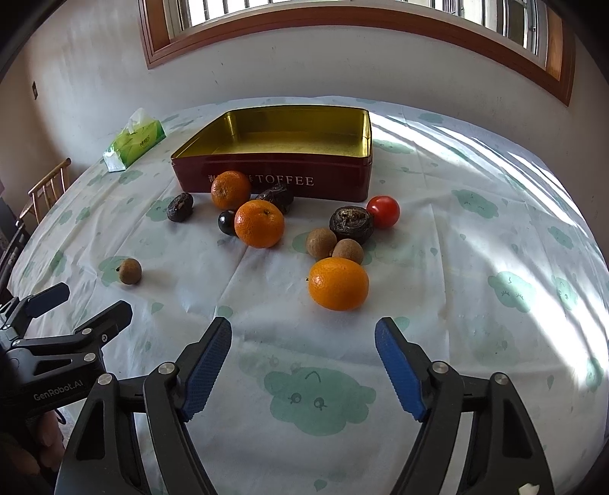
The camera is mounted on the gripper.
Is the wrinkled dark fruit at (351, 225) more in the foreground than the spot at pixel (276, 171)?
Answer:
yes
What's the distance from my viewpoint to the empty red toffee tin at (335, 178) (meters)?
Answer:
Around 0.213 metres.
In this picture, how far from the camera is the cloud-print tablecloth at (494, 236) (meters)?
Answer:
Approximately 0.193 metres.
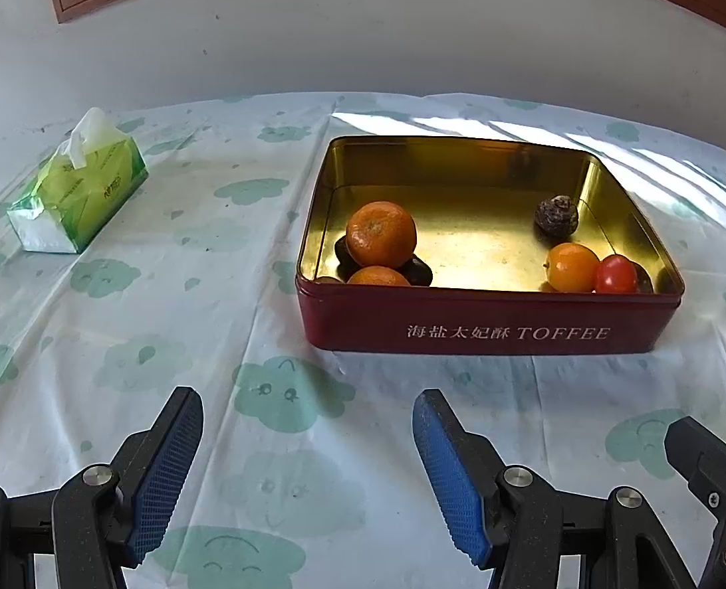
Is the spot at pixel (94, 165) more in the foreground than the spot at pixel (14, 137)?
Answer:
yes
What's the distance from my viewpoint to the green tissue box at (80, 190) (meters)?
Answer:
Around 0.297 metres.
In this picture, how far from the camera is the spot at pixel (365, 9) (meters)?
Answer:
Approximately 0.542 metres.
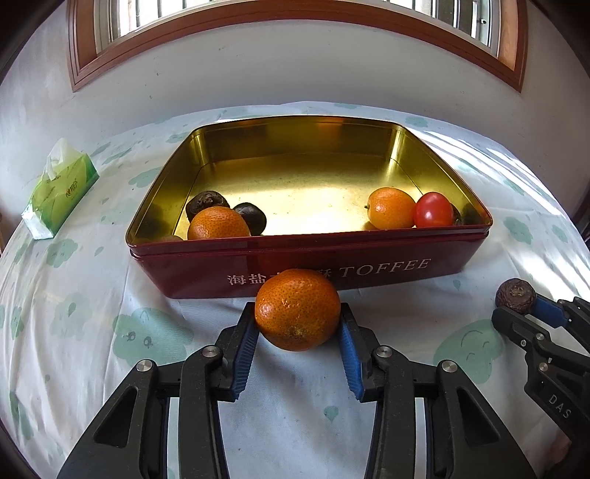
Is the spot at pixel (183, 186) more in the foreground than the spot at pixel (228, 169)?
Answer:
yes
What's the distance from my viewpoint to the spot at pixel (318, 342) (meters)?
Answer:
Around 0.099 metres.
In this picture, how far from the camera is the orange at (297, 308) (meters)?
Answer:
Approximately 0.093 metres.
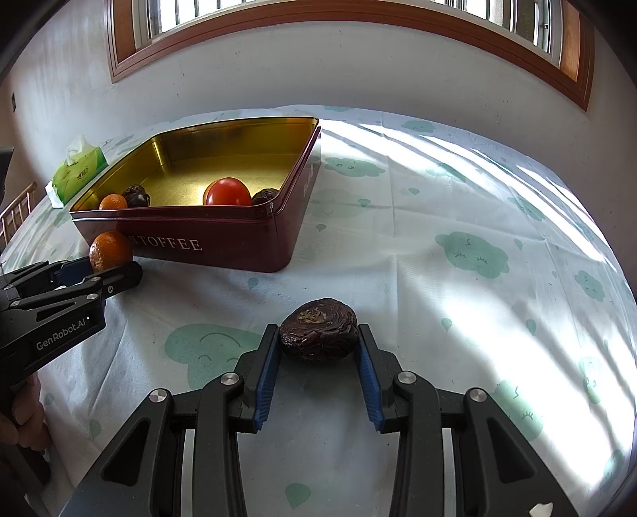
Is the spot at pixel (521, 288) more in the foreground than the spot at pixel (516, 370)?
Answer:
no
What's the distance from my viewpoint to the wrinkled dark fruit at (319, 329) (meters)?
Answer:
Around 0.104 metres.
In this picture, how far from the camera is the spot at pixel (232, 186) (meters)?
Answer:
Approximately 0.141 metres.
